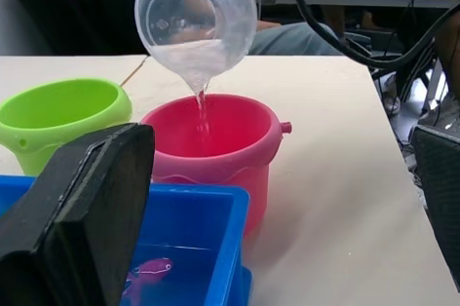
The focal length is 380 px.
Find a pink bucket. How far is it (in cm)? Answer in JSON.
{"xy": [237, 162], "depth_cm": 26.0}
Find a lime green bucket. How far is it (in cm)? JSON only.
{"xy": [49, 115], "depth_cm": 37.7}
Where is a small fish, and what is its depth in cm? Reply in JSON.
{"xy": [150, 273], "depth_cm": 27.5}
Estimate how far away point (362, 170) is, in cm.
39.0
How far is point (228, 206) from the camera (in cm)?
24.6
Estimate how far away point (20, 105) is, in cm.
35.5
